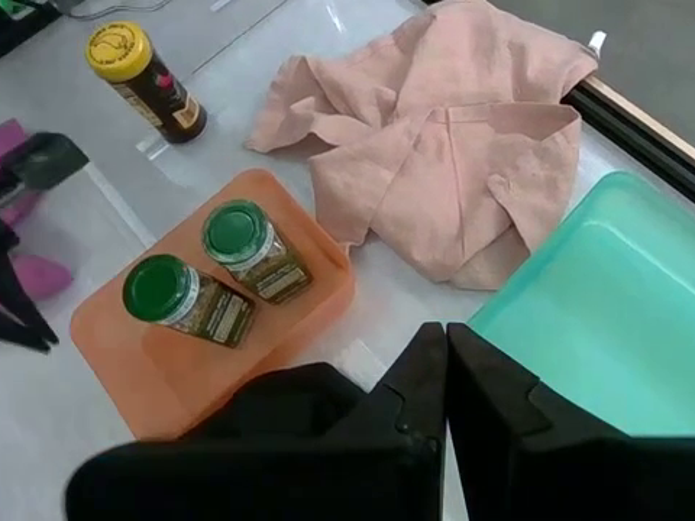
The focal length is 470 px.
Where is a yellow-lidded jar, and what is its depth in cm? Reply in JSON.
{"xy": [123, 58], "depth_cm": 36.3}
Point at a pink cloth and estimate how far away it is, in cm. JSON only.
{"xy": [439, 117], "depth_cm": 42.0}
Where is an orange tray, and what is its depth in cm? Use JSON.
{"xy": [168, 374], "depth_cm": 34.7}
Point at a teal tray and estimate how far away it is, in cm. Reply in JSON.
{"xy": [666, 332], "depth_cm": 36.1}
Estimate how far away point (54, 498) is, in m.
0.366
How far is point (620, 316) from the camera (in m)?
0.367
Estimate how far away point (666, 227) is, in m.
0.340
